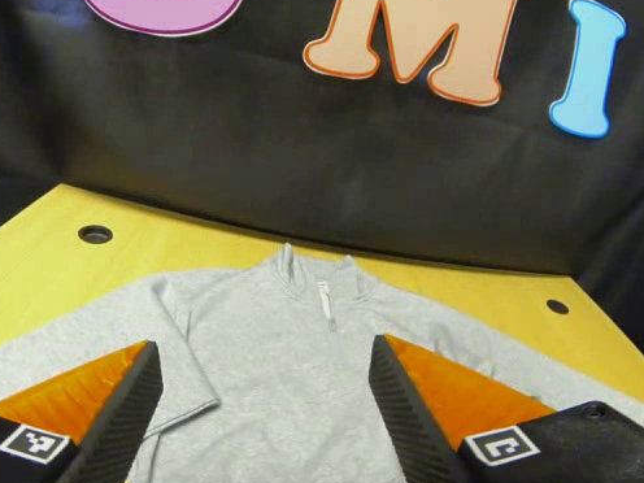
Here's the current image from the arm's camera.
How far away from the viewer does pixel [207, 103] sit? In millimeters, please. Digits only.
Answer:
553
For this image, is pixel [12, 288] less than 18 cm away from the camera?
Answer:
nope
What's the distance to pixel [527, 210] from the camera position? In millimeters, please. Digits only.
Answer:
692
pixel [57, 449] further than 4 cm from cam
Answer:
yep
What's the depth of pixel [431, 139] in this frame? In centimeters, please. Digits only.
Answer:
61.4
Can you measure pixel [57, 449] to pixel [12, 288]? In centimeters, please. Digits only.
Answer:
45.0
